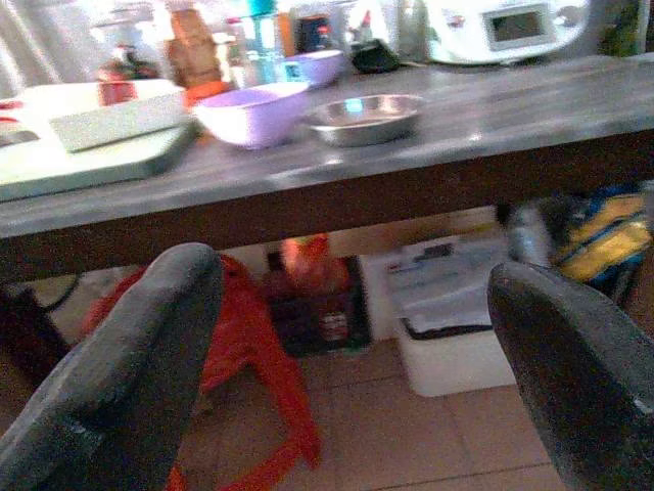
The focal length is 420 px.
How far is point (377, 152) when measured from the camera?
44.7 cm

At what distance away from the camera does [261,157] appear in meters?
0.491

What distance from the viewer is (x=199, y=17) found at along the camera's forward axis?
0.876 meters

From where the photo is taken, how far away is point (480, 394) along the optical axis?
3.222 feet

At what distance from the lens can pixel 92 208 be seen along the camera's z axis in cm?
43.2

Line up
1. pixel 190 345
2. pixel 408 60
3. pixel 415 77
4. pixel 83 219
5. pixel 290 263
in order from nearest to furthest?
1. pixel 190 345
2. pixel 83 219
3. pixel 415 77
4. pixel 408 60
5. pixel 290 263

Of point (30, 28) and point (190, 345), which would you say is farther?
point (30, 28)

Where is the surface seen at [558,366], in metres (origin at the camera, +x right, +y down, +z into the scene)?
(0.041, 0.022, 0.075)

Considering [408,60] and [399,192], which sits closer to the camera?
[399,192]

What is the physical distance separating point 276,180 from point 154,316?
37.1 cm

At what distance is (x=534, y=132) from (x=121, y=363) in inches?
18.19

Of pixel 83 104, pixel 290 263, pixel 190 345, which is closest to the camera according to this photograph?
pixel 190 345

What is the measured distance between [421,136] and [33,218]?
43.0cm

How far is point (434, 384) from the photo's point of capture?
3.198ft

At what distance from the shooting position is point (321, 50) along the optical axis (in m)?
0.913

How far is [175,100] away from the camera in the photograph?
0.605 meters

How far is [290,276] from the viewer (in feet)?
3.596

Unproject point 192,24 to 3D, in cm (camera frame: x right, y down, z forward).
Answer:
(-28.9, -46.3, 86.3)

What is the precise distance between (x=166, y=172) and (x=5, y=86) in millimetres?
736

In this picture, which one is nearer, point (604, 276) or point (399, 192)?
point (399, 192)

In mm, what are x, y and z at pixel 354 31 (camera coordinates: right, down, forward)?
(53, -481, 928)

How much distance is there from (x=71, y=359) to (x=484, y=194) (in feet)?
1.543

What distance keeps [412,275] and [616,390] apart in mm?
937
